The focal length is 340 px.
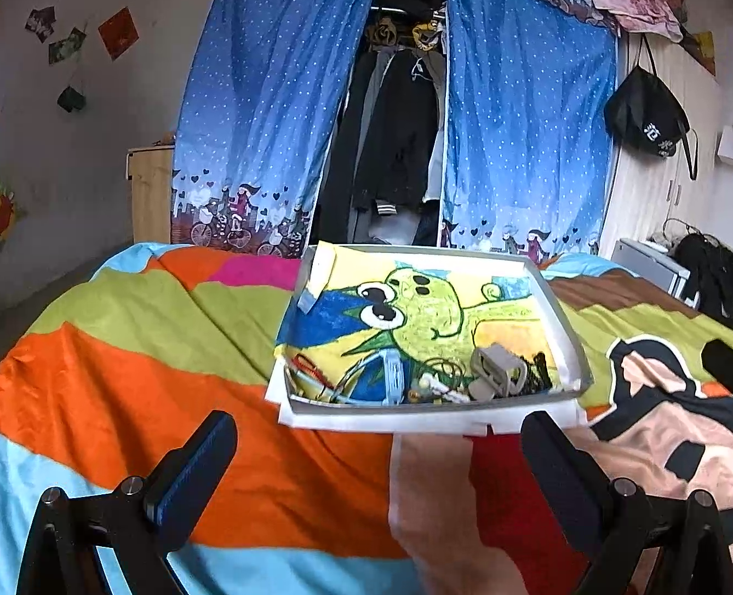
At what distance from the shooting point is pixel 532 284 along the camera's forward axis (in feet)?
1.554

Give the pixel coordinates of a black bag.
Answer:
(647, 112)

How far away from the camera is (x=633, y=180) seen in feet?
3.221

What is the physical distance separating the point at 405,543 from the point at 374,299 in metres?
0.301

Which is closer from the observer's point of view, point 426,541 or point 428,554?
point 428,554

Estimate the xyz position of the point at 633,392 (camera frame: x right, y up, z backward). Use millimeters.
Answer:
(389, -133, -361)

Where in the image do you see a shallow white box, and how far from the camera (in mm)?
[565,325], 394 mm

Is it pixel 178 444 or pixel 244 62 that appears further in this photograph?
pixel 244 62

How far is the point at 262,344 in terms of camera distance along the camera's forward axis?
1.311 ft

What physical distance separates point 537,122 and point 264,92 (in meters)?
0.935

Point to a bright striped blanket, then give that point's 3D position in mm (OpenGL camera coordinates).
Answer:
(127, 386), at (-264, -93, -292)

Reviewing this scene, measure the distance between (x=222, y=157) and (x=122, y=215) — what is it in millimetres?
1427

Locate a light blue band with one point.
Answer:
(393, 380)

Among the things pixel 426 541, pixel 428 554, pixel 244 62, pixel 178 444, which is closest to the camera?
pixel 428 554

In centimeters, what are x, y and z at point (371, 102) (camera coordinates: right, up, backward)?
(1.3, 64.8, -98.2)

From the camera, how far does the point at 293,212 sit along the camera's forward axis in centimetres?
107.1

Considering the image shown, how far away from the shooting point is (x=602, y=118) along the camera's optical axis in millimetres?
881

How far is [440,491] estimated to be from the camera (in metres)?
0.267

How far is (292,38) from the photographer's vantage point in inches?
34.10

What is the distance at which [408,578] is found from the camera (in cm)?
17.1

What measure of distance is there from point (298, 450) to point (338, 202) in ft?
3.154
